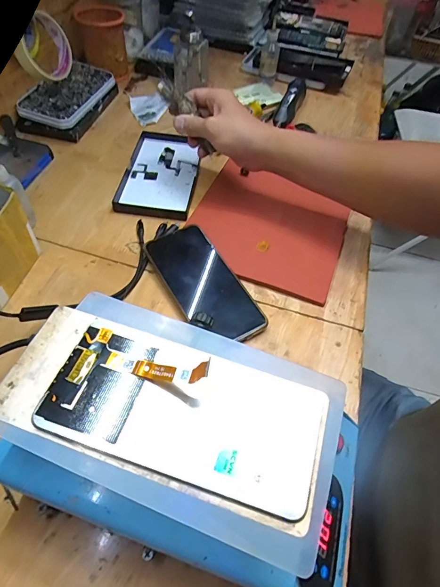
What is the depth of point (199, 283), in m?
0.424
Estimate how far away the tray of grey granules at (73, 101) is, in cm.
64.1
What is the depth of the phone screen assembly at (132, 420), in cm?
21.1
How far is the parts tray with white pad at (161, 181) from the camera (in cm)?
54.9
